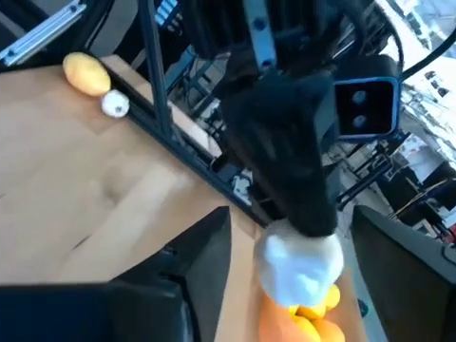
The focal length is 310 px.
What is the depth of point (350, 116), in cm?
21.1
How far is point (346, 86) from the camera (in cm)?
20.2
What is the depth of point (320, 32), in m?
0.156
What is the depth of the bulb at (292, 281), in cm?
12.7
